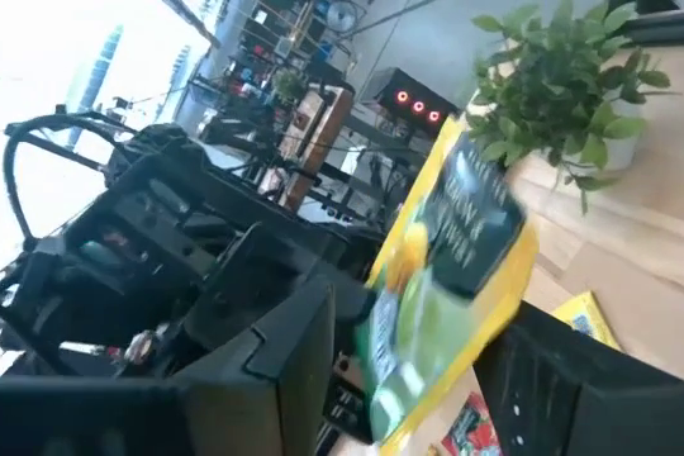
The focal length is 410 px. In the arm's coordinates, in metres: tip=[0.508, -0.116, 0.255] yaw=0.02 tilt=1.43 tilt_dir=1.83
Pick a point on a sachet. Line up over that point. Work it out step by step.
Sachet: pixel (450, 271)
Where the gripper would land: (410, 298)
Gap right in the image ≈ 0.017 m
Gap up in the image ≈ -0.006 m, after correcting for the viewing angle (in raw pixels, the point is above the landing spot)
Image right, in the arm's axes = (cos(yaw), sin(yaw)) = (cos(0.02), sin(0.02)) = (1.000, 0.020)
Image up, in the arm's axes = (-sin(yaw), cos(yaw)) = (-0.020, 1.000)
Move = gap right · image right + gap up · image up = 0.017 · (1.000, 0.020) + (-0.006) · (-0.020, 1.000) = (0.017, -0.006) m
Goal = tip + move = (0.508, -0.116) + (0.017, -0.006) = (0.525, -0.122) m
Distance to move = √(0.017² + (-0.006)²) = 0.018 m
Lined up already (within 0.02 m)? 0.018 < 0.02, so yes
